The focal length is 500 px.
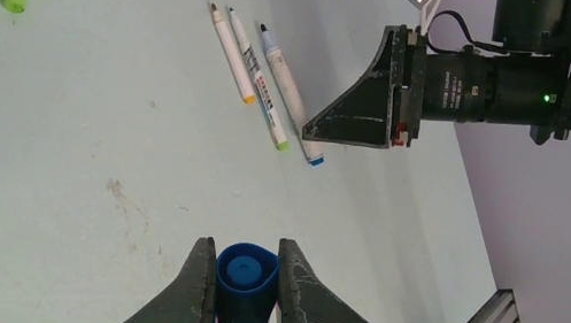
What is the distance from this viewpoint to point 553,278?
2.532 ft

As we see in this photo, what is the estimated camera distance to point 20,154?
27.2cm

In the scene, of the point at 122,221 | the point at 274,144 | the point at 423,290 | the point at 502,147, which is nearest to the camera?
the point at 122,221

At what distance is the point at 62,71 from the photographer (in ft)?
0.998

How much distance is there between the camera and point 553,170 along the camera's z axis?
2.479 feet

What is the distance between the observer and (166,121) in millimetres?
357

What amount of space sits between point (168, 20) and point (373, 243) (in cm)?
31.0

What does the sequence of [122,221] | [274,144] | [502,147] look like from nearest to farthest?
[122,221] < [274,144] < [502,147]

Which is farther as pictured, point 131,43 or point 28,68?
point 131,43

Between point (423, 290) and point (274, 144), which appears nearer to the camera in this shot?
point (274, 144)

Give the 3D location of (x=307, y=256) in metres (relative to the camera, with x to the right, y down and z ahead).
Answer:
(0.019, 0.087, 0.445)

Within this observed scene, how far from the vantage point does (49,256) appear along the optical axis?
271 millimetres

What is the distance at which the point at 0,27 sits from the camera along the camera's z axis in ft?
0.921

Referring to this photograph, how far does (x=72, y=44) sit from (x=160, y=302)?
0.270 metres

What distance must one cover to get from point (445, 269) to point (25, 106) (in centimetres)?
54.4

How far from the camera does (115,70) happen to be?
0.334m

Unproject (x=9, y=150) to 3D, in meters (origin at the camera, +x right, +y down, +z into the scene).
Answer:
(-0.155, -0.006, 0.268)

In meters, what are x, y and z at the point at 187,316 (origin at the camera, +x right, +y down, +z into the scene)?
(-0.017, 0.028, 0.085)

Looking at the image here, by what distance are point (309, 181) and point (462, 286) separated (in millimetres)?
339

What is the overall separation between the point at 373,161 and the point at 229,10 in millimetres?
241

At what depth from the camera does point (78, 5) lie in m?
0.324

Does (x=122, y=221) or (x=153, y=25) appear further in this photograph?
(x=153, y=25)

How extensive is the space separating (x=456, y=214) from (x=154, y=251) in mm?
518
